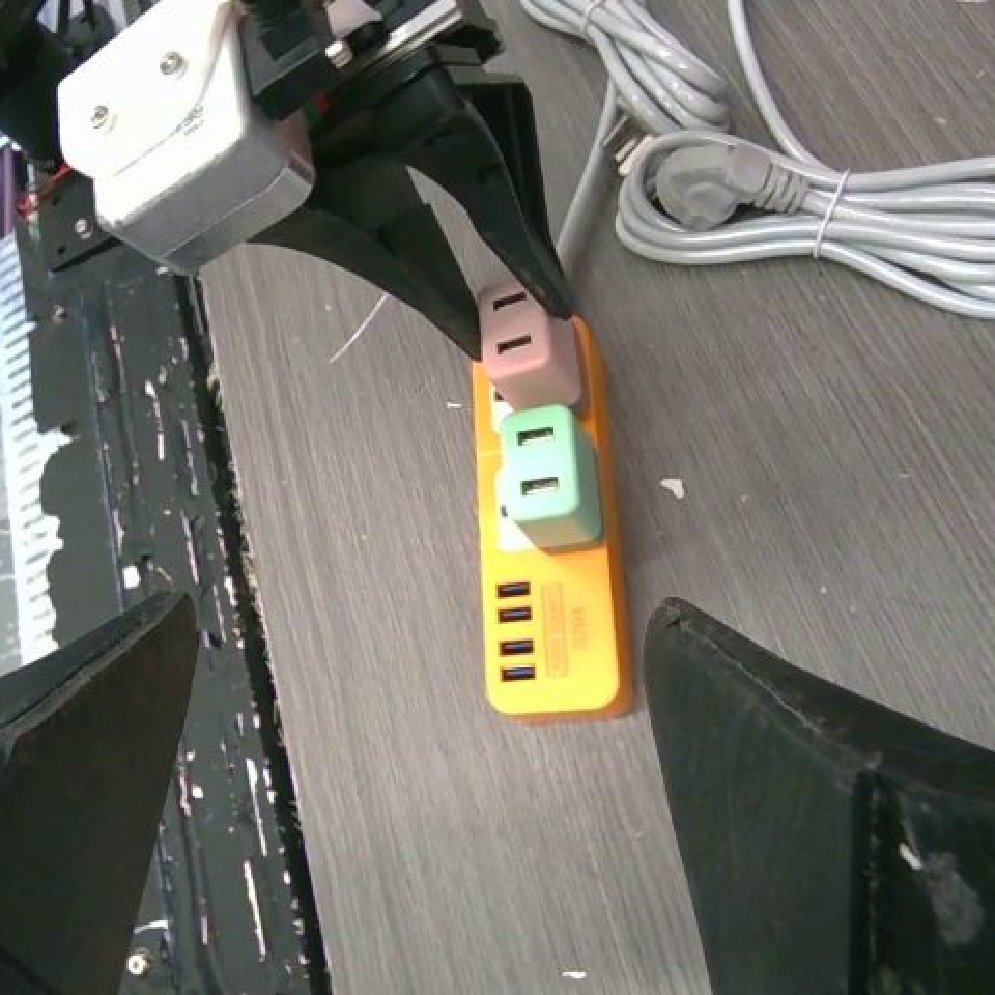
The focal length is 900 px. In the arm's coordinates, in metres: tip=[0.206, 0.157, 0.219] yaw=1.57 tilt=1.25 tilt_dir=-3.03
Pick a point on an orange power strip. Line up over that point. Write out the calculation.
Orange power strip: at (554, 591)
Spot straight below the gripper: (612, 741)
Offset right in the image ≈ -0.012 m
Offset up in the image ≈ 0.051 m
Image right, in the arm's axes = (cos(yaw), sin(yaw)) = (cos(1.57), sin(1.57)) = (0.001, 1.000)
Image up, in the arm's axes = (-sin(yaw), cos(yaw)) = (-1.000, 0.001)
Move = offset right × image right + offset up × image up = -0.012 × (0.001, 1.000) + 0.051 × (-1.000, 0.001) = (-0.051, -0.012) m
New position = tip + move = (0.206, 0.157) + (-0.051, -0.012) = (0.155, 0.145) m
Length of the move = √((-0.051)² + (-0.012)²) = 0.052 m
Lined up before the move (within 0.02 m)? 0.052 ≥ 0.02, so no
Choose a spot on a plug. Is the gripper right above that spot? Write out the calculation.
Plug: at (529, 340)
Spot straight below the gripper: (612, 741)
Offset right in the image ≈ -0.006 m
Offset up in the image ≈ 0.127 m
Image right, in the arm's axes = (cos(yaw), sin(yaw)) = (cos(1.57), sin(1.57)) = (0.001, 1.000)
Image up, in the arm's axes = (-sin(yaw), cos(yaw)) = (-1.000, 0.001)
Move = offset right × image right + offset up × image up = -0.006 × (0.001, 1.000) + 0.127 × (-1.000, 0.001) = (-0.127, -0.006) m
New position = tip + move = (0.206, 0.157) + (-0.127, -0.006) = (0.079, 0.151) m
Length of the move = √((-0.127)² + (-0.006)²) = 0.127 m
Lined up (within 0.02 m)? 0.127 ≥ 0.02, so no
